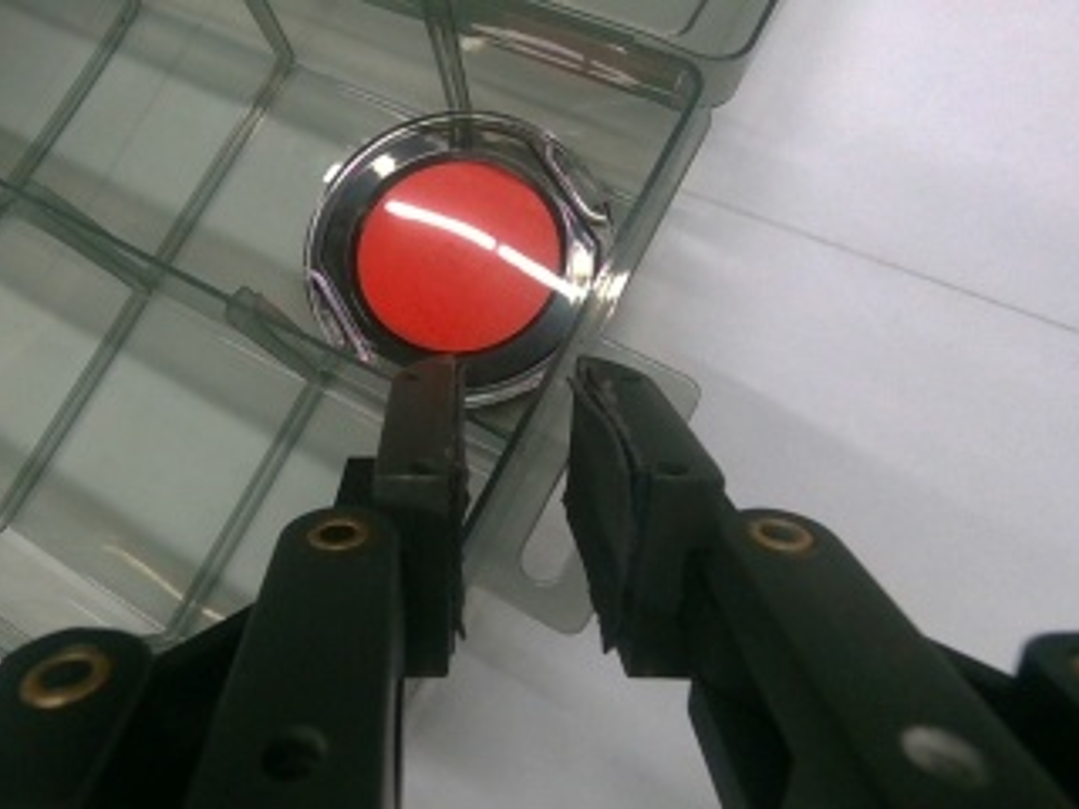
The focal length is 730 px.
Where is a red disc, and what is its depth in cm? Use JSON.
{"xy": [460, 244], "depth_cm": 14.2}
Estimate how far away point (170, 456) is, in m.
0.154
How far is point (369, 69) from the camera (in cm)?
16.7
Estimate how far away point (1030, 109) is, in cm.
14.2
